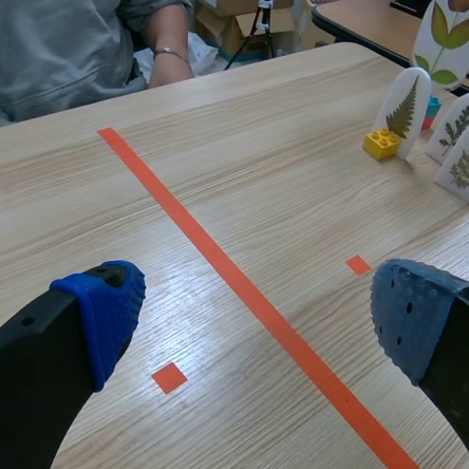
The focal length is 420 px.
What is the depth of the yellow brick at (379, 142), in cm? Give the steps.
Physical size ≈ 4.3 cm
Edges: (368, 135), (395, 153)
Size in the image = √((395 - 368)² + (153 - 135)²) = 32 px
Distance = focal length × physical size / size in the image = 420 × 4.3 / 32 = 56.4 cm
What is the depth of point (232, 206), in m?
0.454
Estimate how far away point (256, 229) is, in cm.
43.5
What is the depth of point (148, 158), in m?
0.494
